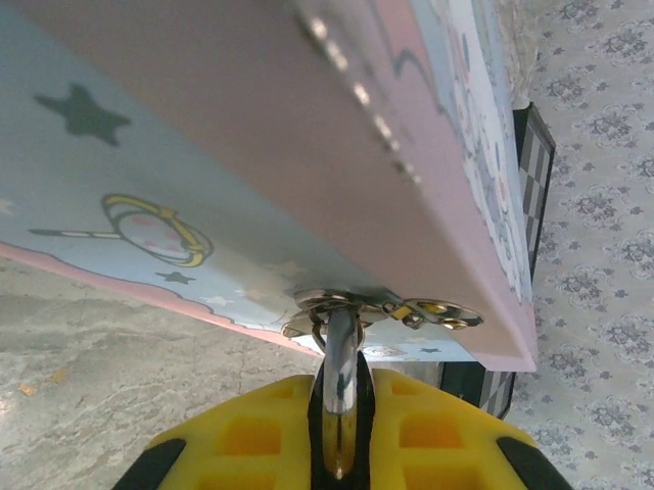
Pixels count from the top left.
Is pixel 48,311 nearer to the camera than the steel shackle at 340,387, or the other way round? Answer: steel shackle at 340,387
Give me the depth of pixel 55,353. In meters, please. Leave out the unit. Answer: 0.112
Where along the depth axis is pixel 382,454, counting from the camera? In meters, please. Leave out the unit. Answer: 0.059
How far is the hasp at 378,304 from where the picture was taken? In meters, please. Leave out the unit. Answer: 0.083
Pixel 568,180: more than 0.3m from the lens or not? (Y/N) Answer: Y.
